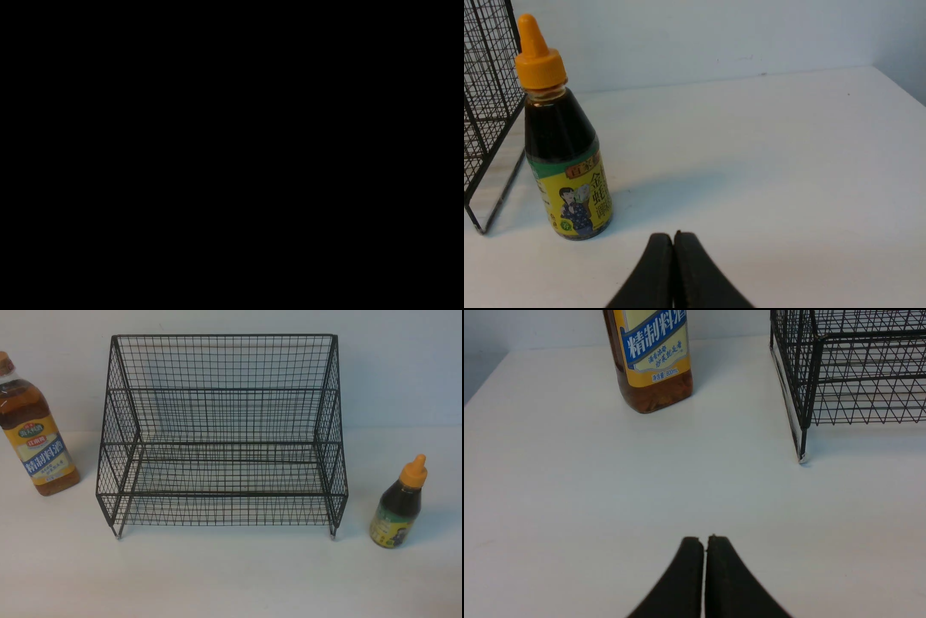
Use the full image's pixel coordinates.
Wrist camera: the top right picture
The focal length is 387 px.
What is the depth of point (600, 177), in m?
0.313
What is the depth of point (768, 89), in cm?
55.6
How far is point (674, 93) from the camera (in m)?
0.570
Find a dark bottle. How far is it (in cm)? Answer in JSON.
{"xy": [564, 145], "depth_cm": 27.5}
